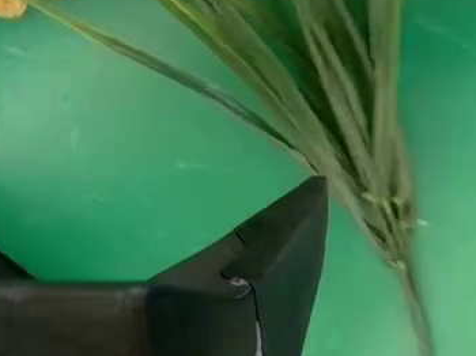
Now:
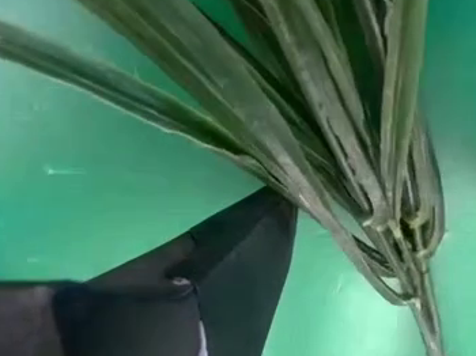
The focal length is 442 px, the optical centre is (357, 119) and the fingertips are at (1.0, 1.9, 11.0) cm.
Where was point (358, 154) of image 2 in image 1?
[361, 147]
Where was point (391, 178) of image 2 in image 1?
[385, 169]
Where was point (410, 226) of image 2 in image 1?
[395, 204]
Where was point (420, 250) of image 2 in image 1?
[403, 224]
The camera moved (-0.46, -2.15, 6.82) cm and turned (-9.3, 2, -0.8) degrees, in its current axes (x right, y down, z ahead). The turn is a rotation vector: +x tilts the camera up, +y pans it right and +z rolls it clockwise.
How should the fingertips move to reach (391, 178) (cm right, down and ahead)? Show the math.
In image 1: (385, 169)
Lens distortion: small
Corrected for the turn = (385, 169) rotated by (9.3, -2, 0.8) degrees = (369, 97)
Disparity in y = 97 - 178 = -81 px
Pixels from centre = 97 - 119 = -22 px
Depth = (focal length * move down - pixels from centre * move ahead) / disparity = (442 * (-2.15) - (-22) * 6.82) / (-81) = (-950.3 - (-150.04)) / (-81) = -800.26 / (-81) = 9.9 cm
Right of the camera = (x - centre x) * depth / focal length = (391 - 357) * 9.9 / 442 = 0.8 cm
Down from the camera = (y - centre y) * depth / focal length = (178 - 119) * 9.9 / 442 = 1.3 cm
From the fingertips = (right, down, depth) - fingertips = (0.8, 1.3, 9.9) - (1.0, 1.9, 11.0) = (-0.2, -0.6, -1.1) cm
Between the fingers? yes
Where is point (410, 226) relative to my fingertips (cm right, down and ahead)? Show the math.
In image 1: (395, 204)
Lens distortion: small
Corrected for the turn = (395, 204) rotated by (9.3, -2, 0.8) degrees = (378, 132)
Disparity in y = 132 - 226 = -94 px
Pixels from centre = 132 - 119 = 13 px
Depth = (focal length * move down - pixels from centre * move ahead) / disparity = (442 * (-2.15) - 13 * 6.82) / (-94) = (-950.3 - 88.66) / (-94) = -1038.96 / (-94) = 11.1 cm
Right of the camera = (x - centre x) * depth / focal length = (410 - 357) * 11.1 / 442 = 1.3 cm
Down from the camera = (y - centre y) * depth / focal length = (226 - 119) * 11.1 / 442 = 2.7 cm
From the fingertips = (right, down, depth) - fingertips = (1.3, 2.7, 11.1) - (1.0, 1.9, 11.0) = (0.3, 0.8, 0.1) cm
Between the fingers? yes
